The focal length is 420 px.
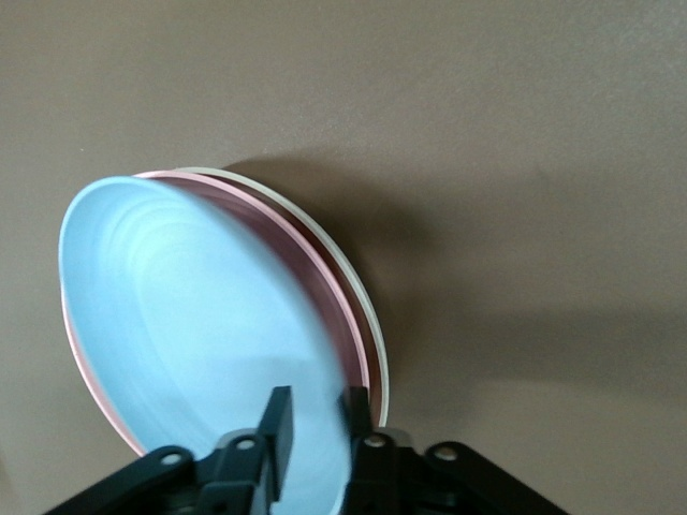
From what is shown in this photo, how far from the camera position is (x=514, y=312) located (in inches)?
6.87

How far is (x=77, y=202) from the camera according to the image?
0.589ft

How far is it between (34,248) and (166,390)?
0.20m

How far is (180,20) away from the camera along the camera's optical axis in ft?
0.69

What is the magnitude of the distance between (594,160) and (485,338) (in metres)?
0.08

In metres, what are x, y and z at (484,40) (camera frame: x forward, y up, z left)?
(0.154, 0.082, -0.052)

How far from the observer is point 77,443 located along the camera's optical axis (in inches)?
14.48

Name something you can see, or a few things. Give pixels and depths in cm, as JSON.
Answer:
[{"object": "pink plate", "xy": [338, 306], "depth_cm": 16.7}, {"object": "beige plate", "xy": [359, 295], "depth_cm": 17.6}]

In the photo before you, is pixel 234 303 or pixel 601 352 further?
pixel 234 303

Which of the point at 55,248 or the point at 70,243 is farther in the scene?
the point at 55,248

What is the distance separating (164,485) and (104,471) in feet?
1.08

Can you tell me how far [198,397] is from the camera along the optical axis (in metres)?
0.22

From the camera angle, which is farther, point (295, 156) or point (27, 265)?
point (27, 265)

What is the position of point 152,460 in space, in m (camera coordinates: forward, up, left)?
(0.107, -0.053, 0.050)

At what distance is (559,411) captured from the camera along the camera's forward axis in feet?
0.58

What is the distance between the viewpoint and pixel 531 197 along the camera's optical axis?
0.526 feet

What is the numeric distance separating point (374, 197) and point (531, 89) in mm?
75

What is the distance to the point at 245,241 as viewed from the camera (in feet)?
0.55
